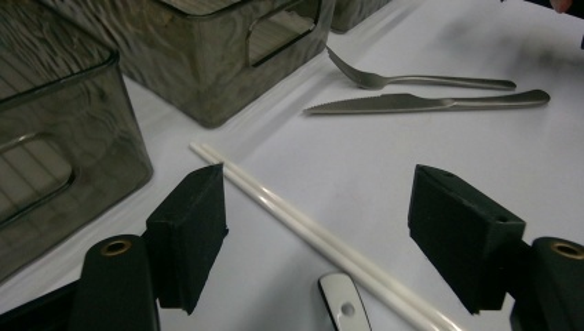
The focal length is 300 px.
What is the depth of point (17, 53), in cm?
21.7
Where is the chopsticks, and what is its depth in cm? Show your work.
Pixel: (303, 228)
Edge pixels: (316, 250), (330, 232)
Size in the image = sqrt((330 - 316)^2 + (250 - 232)^2) = 23 px
True size ≈ 1.3 cm
Distance from the camera = focal length * true size / size in the image = 300 * 1.3 / 23 = 17.0 cm
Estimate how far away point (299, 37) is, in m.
0.232
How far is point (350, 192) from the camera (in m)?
0.188
